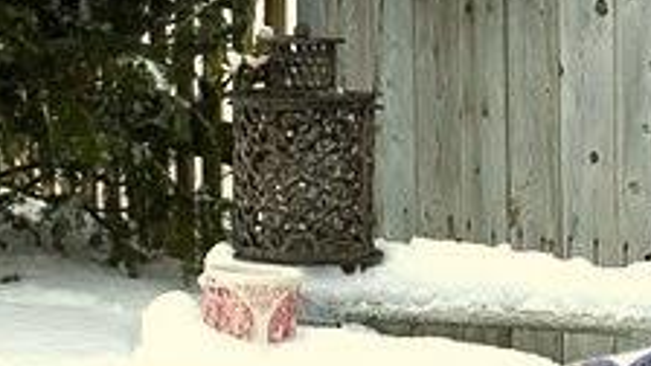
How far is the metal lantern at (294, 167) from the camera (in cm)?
312.9
